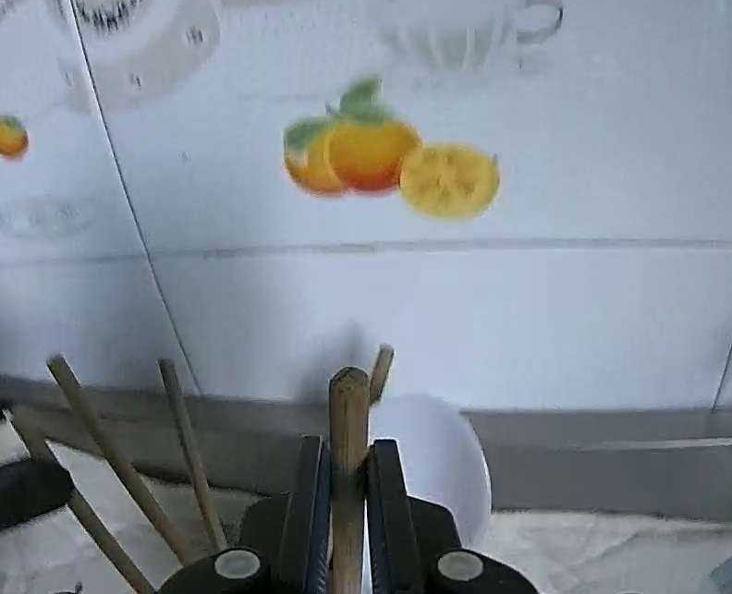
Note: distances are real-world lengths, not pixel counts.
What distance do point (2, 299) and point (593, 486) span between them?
1.418 ft

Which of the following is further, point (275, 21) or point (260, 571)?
point (275, 21)

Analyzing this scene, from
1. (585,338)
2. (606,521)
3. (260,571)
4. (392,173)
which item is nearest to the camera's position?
(260,571)

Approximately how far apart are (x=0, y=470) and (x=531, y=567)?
303 mm

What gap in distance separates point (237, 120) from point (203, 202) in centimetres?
5.2

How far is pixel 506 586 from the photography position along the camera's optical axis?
2.92 inches

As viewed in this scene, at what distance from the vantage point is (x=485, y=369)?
1.014ft

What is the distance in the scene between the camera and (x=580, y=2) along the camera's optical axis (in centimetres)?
19.6

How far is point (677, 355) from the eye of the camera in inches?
10.91

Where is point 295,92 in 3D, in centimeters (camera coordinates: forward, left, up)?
(24.4, 3.1, 9.3)

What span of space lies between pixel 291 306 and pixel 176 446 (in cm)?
14.4

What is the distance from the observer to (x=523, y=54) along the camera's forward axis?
0.702 feet

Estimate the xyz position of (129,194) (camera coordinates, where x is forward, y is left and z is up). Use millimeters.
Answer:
(293, 131, 57)

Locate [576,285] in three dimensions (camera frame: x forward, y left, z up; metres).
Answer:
(0.269, -0.105, 0.006)

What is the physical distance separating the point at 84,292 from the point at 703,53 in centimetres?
37.6

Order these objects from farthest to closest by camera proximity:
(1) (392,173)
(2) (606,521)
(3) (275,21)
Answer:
(2) (606,521) → (1) (392,173) → (3) (275,21)

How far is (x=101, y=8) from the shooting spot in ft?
0.766

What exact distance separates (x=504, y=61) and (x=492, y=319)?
5.18 inches

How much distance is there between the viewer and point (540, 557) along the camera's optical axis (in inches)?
12.52

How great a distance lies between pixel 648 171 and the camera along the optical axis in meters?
0.228

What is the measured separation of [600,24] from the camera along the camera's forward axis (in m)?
0.199

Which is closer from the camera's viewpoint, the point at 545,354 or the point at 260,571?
the point at 260,571

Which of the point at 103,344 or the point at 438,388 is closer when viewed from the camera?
the point at 438,388
